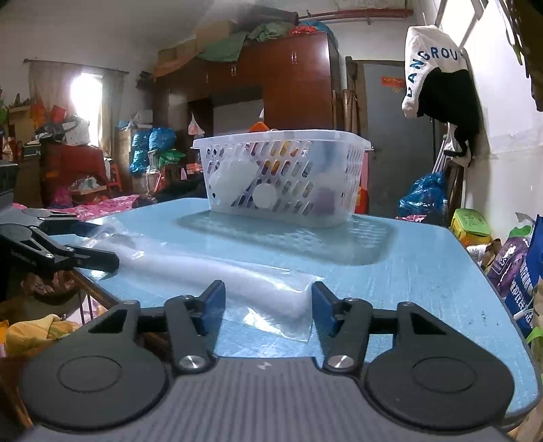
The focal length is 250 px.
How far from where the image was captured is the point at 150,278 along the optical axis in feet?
0.581

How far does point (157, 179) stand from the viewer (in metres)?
2.992

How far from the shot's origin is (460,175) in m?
1.250

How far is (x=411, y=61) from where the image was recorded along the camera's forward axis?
95.8cm

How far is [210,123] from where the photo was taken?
348.0cm

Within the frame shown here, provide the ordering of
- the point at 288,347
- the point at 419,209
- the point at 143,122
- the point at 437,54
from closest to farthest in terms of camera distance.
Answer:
the point at 288,347 → the point at 437,54 → the point at 419,209 → the point at 143,122

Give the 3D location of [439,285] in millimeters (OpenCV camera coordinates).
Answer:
(150, 51, 182)

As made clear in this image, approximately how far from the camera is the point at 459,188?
1278 mm

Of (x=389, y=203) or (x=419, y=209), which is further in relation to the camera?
(x=389, y=203)

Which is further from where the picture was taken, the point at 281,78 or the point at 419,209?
the point at 281,78

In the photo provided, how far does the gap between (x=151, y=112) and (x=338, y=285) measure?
4.138m

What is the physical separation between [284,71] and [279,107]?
433 mm

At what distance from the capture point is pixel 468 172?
116.2 centimetres

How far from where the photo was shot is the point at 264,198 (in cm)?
37.7

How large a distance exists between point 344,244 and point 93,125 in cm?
389.8

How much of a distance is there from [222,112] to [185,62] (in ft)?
3.164

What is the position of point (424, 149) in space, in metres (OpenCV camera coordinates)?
(1.679, -0.845, 2.267)

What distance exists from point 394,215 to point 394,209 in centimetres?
6.0

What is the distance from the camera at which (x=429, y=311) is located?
148 millimetres

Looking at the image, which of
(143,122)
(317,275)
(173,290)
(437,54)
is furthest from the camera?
(143,122)

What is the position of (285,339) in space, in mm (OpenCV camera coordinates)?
(8, 55, 116)

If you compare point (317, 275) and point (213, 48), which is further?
point (213, 48)

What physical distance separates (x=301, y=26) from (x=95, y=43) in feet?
9.900
